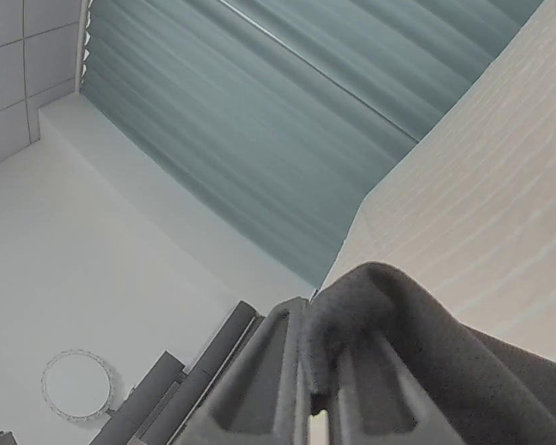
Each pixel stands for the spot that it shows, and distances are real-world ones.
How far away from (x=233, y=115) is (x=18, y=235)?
2028mm

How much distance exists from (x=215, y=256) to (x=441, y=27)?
2270mm

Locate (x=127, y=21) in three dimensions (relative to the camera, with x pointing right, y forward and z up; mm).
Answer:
(-1140, 2142, 1385)

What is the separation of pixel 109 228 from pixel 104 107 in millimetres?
1095

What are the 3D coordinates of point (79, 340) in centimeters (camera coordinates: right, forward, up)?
(-143.2, 241.7, -92.0)

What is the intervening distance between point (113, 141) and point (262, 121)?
1.566 m

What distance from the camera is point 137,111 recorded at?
2.697m

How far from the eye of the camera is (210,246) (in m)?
2.841

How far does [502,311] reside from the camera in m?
0.421

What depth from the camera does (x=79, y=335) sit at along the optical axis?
2.433 metres

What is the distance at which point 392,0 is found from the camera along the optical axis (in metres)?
1.312

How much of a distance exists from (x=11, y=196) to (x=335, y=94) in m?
2.780

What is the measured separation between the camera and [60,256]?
260.9 centimetres

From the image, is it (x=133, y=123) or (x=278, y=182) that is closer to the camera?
(x=278, y=182)

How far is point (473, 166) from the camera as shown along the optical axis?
754 mm

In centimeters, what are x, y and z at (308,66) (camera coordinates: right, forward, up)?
(16.2, 173.6, 83.3)

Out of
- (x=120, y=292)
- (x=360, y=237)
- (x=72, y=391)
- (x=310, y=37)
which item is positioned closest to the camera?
(x=360, y=237)

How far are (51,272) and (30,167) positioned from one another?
1007 mm

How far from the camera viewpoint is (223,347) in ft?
8.189

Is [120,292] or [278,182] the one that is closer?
[278,182]

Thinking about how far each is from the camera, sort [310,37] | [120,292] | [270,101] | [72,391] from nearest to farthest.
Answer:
1. [310,37]
2. [270,101]
3. [72,391]
4. [120,292]

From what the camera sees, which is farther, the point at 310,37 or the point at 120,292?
the point at 120,292

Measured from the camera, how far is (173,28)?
1994 millimetres
